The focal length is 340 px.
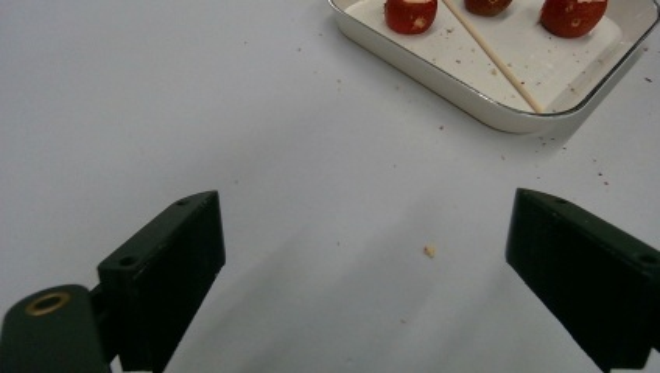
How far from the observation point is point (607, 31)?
0.668 ft

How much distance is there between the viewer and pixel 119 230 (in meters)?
0.131

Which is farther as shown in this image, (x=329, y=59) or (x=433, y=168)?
(x=329, y=59)

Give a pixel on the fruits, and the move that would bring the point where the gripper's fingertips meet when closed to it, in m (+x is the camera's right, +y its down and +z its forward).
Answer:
(410, 16), offset (0.035, -0.102, 0.073)

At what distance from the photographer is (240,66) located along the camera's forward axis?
18.5cm

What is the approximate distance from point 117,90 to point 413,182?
156 millimetres

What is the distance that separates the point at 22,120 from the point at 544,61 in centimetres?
27.1

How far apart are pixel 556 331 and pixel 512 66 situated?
5.40 inches

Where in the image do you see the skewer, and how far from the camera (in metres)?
(492, 55), 0.188 metres

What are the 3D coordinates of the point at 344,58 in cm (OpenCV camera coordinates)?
(0.8, -7.2, 18.9)

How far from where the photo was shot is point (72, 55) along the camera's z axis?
189 millimetres

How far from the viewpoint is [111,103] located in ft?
0.554

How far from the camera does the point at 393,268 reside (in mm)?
125

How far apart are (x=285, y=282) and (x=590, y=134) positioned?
0.159 m

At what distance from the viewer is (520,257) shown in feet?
0.286

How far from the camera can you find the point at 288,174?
0.146 m

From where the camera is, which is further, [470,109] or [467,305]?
[470,109]

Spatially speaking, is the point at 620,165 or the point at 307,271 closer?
the point at 307,271

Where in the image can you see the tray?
[467, 81]

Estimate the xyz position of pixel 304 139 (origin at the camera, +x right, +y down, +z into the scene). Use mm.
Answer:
(-12, -22, 157)
